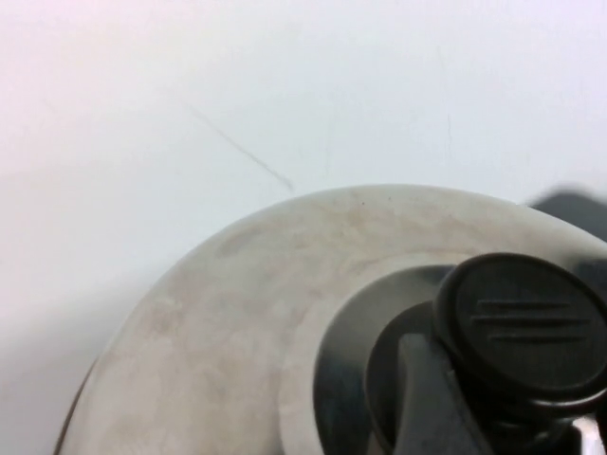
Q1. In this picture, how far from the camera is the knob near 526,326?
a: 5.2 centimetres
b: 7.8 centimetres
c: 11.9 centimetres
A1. c

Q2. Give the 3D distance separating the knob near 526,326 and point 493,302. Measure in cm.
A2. 0.8 centimetres

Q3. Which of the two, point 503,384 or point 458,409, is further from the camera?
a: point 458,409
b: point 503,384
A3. b

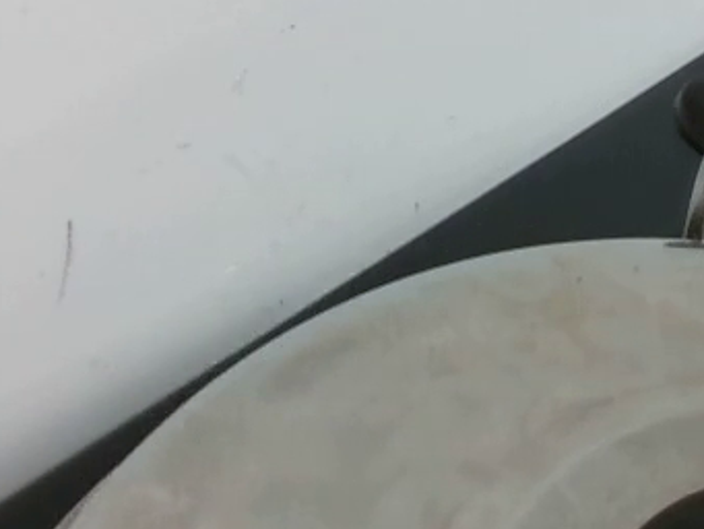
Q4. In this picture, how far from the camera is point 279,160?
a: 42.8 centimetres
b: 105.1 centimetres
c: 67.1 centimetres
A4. a

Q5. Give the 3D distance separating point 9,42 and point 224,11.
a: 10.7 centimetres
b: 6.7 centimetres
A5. b

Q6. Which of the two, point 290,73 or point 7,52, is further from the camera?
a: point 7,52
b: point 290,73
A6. b

